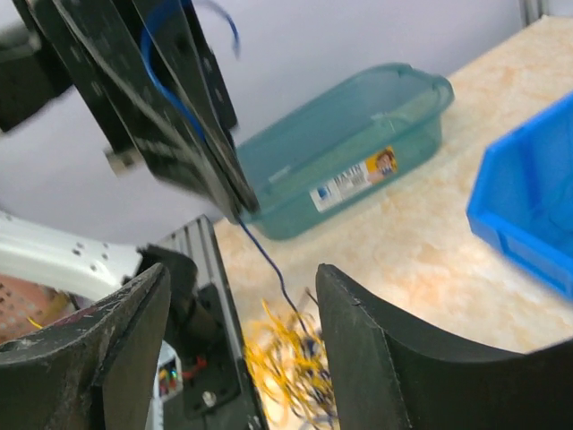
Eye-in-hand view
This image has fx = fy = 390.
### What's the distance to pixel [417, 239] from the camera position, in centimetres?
47.9

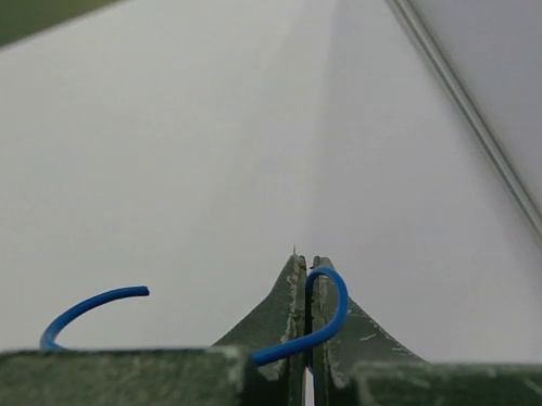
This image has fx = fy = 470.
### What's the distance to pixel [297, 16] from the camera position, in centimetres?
80.2

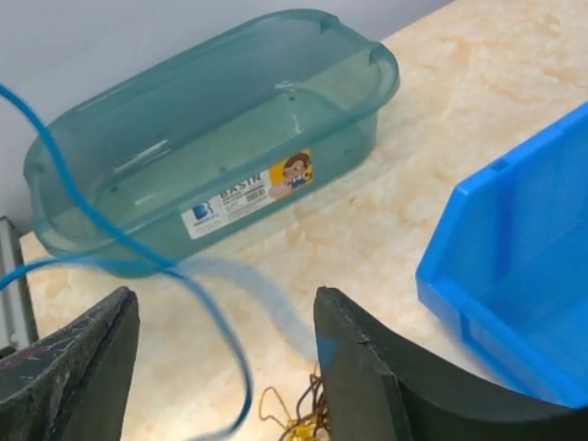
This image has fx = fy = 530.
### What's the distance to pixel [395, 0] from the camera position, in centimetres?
72.0

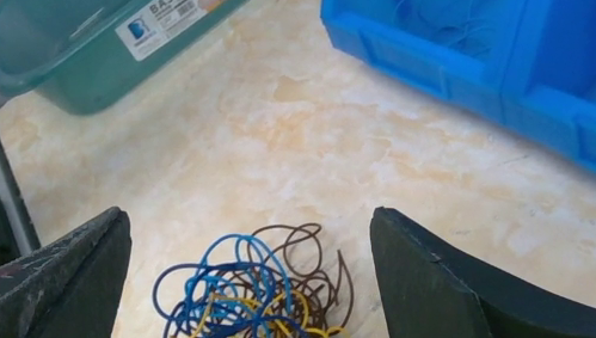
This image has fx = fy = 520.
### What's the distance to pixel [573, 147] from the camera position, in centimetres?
26.9

